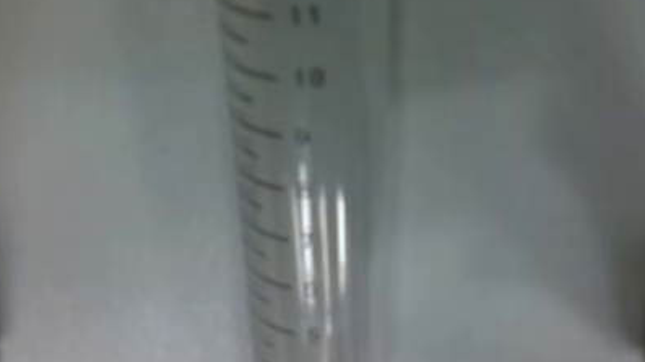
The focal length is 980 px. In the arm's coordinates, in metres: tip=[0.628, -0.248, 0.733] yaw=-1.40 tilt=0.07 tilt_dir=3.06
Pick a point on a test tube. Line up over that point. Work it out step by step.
Test tube: pixel (288, 120)
Where the gripper would land: (322, 311)
Offset right in the image ~ -0.004 m
Offset up in the image ~ 0.029 m
Image right, in the arm's axes = (cos(yaw), sin(yaw)) = (cos(-1.40), sin(-1.40)) = (0.170, -0.985)
Image up, in the arm's axes = (-sin(yaw), cos(yaw)) = (0.985, 0.170)
Move = offset right * image right + offset up * image up = -0.004 * (0.170, -0.985) + 0.029 * (0.985, 0.170) = (0.028, 0.009) m
Target = tip + move = (0.628, -0.248) + (0.028, 0.009) = (0.656, -0.239) m
Distance to move = sqrt(0.028**2 + 0.009**2) = 0.029 m
Lined up to begin with (within 0.02 m)? 0.029 >= 0.02, so no
